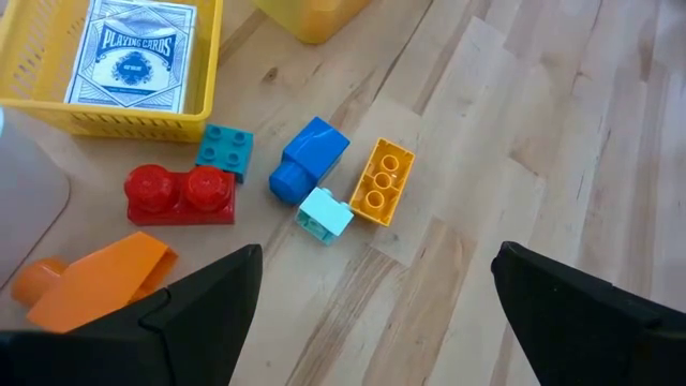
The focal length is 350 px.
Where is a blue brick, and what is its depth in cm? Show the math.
Pixel: (225, 151)
Endpoints: (200, 146), (249, 159)
Size in the image = √((249 − 200)² + (159 − 146)²) = 51 px
Actual size ≈ 3.3 cm
Distance from the camera = focal length × actual size ÷ size in the image = 350 × 3.3 ÷ 51 = 22.6 cm
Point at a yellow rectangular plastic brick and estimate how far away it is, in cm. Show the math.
Pixel: (379, 188)
Endpoints: (362, 173), (402, 190)
Size in the image = √((402 − 362)² + (190 − 173)²) = 43 px
Actual size ≈ 3.3 cm
Distance from the camera = focal length × actual size ÷ size in the image = 350 × 3.3 ÷ 43 = 26.9 cm
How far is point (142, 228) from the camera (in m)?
0.23
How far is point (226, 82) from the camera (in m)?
0.28
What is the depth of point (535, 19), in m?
0.39
